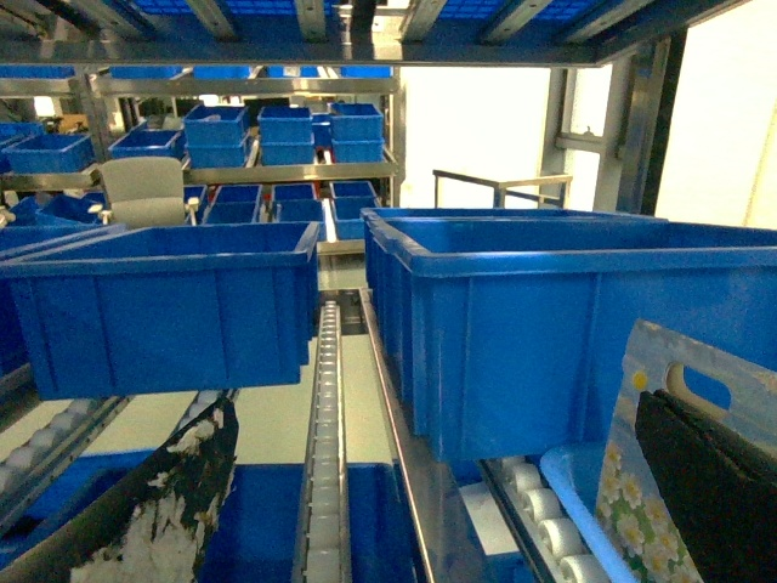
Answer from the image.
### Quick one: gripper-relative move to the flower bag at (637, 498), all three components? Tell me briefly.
Estimate: 5.3 inches to the right, 7.1 inches down and 4.5 inches forward.

